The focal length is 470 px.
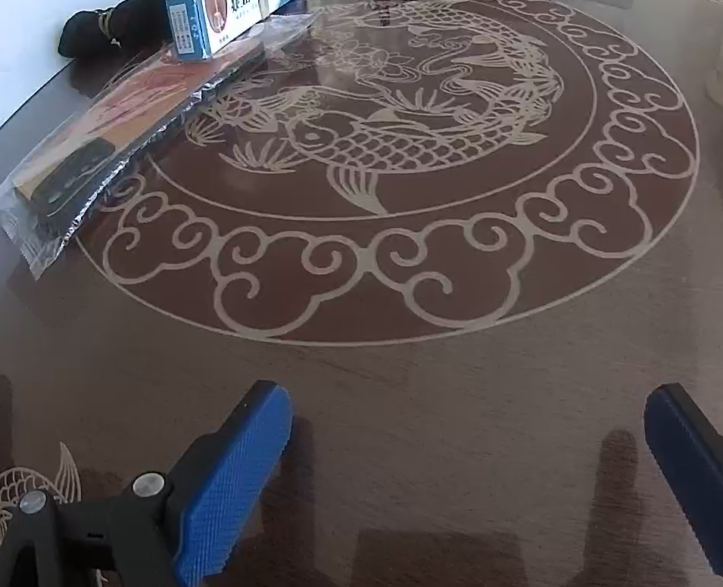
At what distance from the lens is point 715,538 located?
60 millimetres

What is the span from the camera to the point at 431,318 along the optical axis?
5.81 inches

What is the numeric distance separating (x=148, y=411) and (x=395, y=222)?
112 millimetres

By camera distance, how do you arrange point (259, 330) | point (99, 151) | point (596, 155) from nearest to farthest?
point (259, 330), point (596, 155), point (99, 151)

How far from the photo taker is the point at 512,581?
0.10 metres

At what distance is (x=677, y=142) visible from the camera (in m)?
0.18

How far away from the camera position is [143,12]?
0.936ft

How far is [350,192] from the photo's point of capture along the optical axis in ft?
0.60

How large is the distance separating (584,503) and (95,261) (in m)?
0.20

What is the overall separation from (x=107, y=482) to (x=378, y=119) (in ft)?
0.62

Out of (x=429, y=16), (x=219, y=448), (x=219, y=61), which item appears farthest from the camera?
(x=429, y=16)

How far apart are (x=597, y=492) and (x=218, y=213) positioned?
170 mm

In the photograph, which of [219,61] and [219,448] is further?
[219,61]

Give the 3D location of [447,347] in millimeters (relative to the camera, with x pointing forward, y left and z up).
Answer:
(141, -26, -17)

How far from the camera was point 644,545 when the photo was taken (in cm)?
9.7

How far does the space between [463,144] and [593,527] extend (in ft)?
0.52

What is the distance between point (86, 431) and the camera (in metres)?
0.14

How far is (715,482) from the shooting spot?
64mm

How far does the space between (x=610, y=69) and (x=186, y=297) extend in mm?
254

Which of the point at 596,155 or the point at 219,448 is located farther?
the point at 596,155

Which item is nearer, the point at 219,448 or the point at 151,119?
the point at 219,448

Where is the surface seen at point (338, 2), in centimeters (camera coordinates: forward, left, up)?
(30.5, 2.8, 21.7)

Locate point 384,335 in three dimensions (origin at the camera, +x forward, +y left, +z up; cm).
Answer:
(14.6, -0.7, -1.3)
